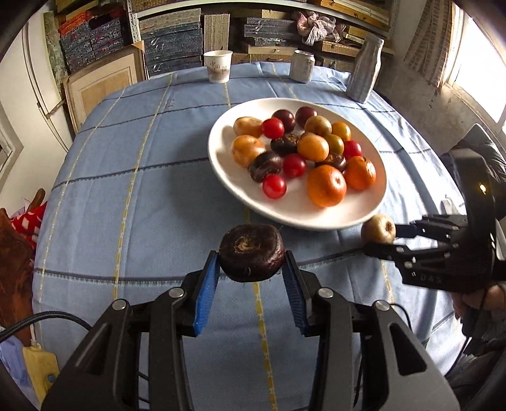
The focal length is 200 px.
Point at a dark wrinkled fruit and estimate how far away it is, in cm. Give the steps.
Location: (252, 250)
Opposite edges: (218, 253), (284, 253)
Apparent size = 284 - 218 = 66 px
Actual size ≈ 3.8 cm
Depth = focal length × actual size / apparent size = 200 × 3.8 / 66 = 11.5 cm
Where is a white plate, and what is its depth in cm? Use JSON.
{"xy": [294, 209], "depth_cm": 21.5}
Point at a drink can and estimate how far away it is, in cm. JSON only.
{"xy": [303, 60], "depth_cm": 38.9}
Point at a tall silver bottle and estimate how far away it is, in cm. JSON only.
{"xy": [367, 62], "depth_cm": 32.0}
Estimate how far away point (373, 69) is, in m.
0.33
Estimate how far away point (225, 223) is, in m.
0.22
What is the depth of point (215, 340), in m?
0.15
